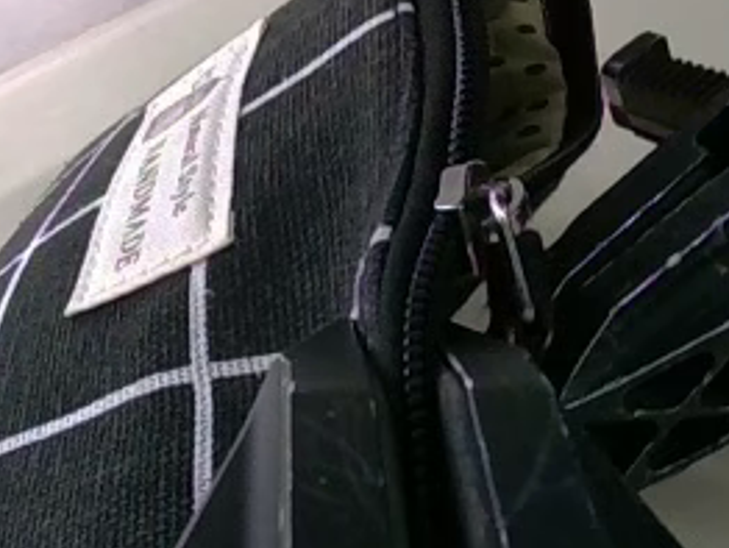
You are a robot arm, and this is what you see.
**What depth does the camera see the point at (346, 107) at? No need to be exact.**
I'd say 13 centimetres.

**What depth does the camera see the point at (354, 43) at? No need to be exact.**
I'd say 14 centimetres.

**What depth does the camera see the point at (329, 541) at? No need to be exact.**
I'd say 6 centimetres.

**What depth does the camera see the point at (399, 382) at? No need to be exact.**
I'd say 9 centimetres.

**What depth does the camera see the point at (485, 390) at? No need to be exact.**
I'd say 8 centimetres.

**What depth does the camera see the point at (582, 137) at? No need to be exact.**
I'd say 16 centimetres.

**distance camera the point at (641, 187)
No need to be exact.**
14 centimetres.

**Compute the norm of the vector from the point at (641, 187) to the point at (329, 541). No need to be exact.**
approx 9 centimetres

